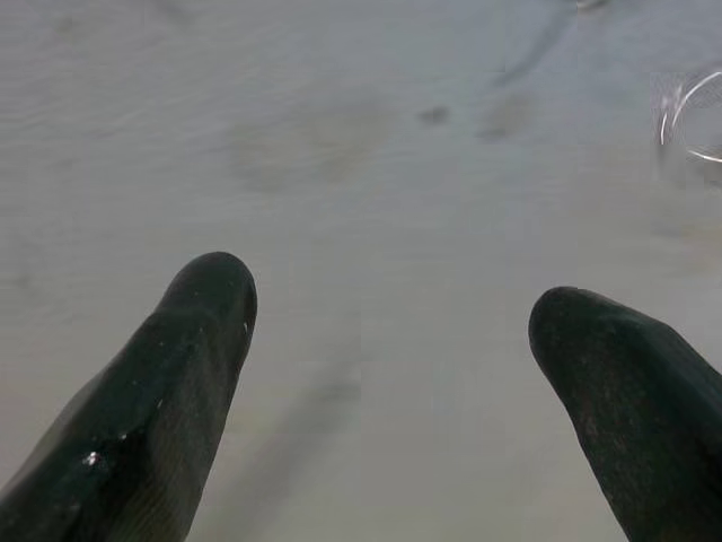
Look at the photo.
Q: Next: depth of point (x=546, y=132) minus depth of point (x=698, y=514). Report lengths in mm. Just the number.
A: 172
